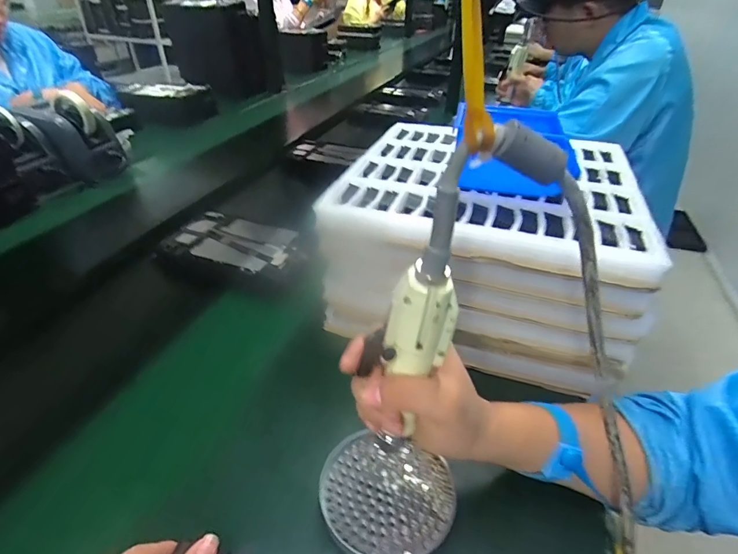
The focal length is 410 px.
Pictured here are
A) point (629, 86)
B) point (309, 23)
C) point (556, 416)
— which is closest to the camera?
point (556, 416)

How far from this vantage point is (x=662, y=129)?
887 mm

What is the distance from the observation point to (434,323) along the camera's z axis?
0.252 m

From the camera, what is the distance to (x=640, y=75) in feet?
2.371

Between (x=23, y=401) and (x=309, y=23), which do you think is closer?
(x=23, y=401)

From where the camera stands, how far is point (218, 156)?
132.0 centimetres

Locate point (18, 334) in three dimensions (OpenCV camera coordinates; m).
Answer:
(-0.707, 0.115, 0.833)

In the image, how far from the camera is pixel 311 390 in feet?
1.610

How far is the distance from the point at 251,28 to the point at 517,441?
1347mm

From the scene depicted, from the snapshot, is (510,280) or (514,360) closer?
(510,280)

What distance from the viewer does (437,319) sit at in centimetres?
24.9

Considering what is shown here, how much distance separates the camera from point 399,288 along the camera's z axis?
0.252 meters

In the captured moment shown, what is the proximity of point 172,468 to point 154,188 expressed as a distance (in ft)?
3.364

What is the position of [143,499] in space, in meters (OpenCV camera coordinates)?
(-0.248, 0.246, 0.456)

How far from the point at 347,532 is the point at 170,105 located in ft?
3.846

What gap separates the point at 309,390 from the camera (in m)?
0.491

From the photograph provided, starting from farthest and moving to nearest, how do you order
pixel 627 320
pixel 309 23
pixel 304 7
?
pixel 309 23
pixel 304 7
pixel 627 320

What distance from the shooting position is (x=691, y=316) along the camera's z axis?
105.0 centimetres

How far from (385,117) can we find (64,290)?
3.100 ft

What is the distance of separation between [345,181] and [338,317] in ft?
0.551

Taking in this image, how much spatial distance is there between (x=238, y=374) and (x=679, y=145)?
1.148 m

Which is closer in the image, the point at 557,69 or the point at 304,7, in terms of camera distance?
the point at 557,69

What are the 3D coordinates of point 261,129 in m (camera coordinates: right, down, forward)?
(-0.327, -0.448, 1.257)
